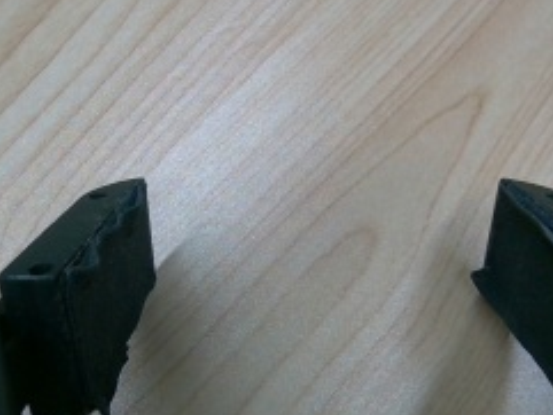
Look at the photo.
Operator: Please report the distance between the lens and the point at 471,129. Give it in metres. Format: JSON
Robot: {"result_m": 0.123}
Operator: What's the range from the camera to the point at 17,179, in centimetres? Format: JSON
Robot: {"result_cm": 11.7}
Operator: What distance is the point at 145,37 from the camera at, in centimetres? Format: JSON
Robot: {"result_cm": 13.7}
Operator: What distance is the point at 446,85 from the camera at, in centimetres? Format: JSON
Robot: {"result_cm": 12.9}
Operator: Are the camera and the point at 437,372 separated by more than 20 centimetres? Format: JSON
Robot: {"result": false}
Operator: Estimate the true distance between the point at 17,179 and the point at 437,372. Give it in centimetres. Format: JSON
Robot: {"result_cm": 10.2}
